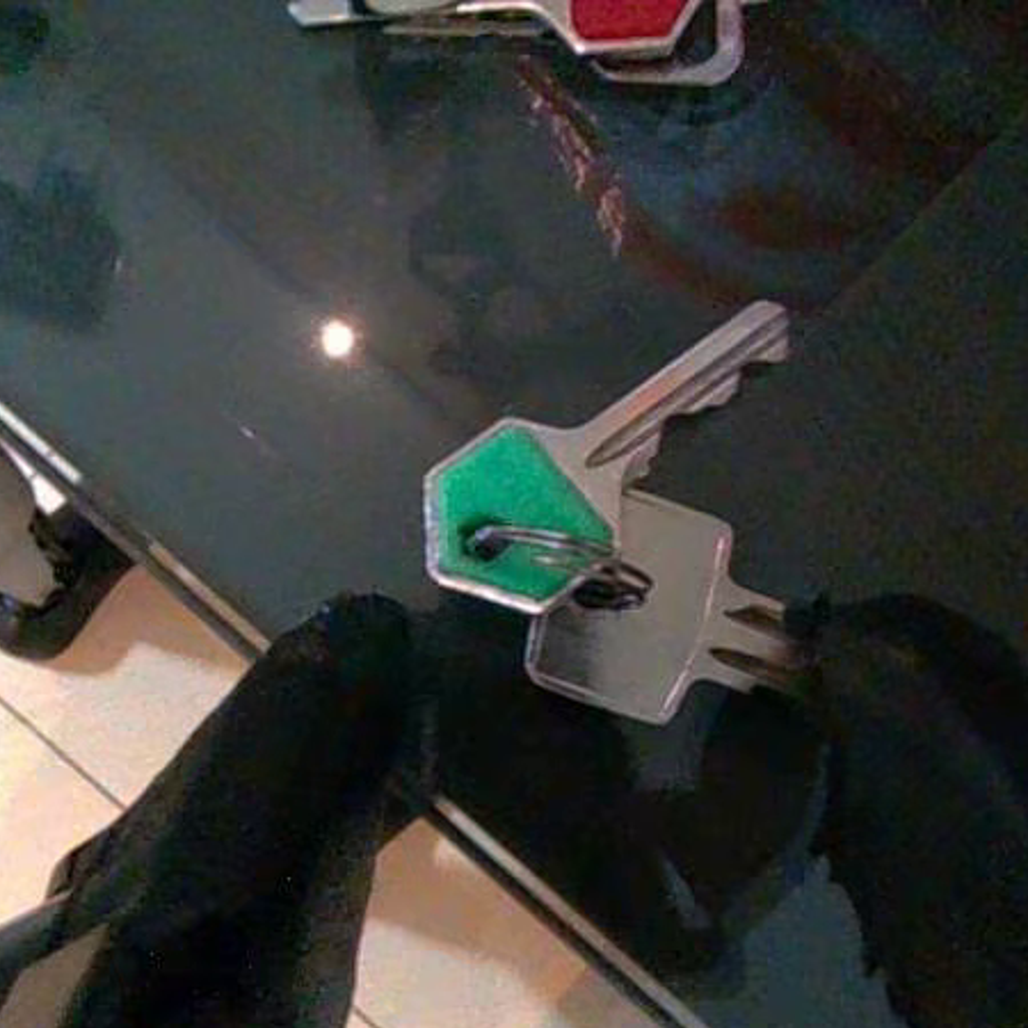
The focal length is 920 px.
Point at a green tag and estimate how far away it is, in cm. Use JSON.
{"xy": [506, 480], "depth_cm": 10.1}
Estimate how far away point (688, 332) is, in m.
0.114
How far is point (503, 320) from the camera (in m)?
0.118
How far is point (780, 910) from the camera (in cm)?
10.3
